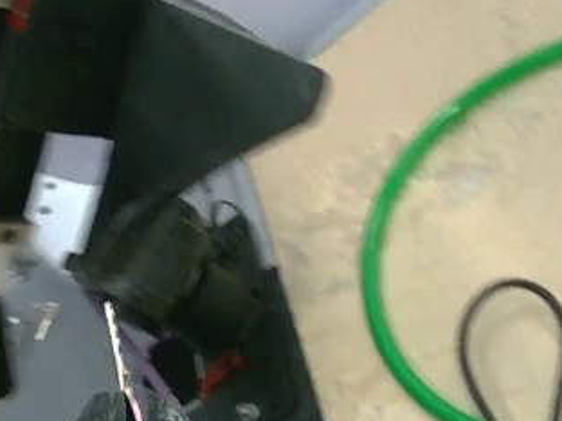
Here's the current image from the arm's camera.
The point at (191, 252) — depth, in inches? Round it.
20

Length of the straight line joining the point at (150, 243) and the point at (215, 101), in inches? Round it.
11

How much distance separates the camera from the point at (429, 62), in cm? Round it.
63

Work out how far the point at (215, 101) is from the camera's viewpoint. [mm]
215

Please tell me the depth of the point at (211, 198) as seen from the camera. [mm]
701

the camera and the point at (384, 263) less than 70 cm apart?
yes

